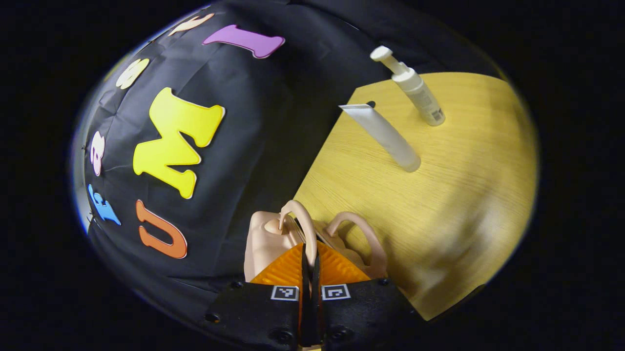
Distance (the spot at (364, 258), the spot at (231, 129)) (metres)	0.478
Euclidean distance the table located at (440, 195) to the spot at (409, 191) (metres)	0.057
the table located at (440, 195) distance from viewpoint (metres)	0.170
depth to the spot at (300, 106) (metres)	0.448
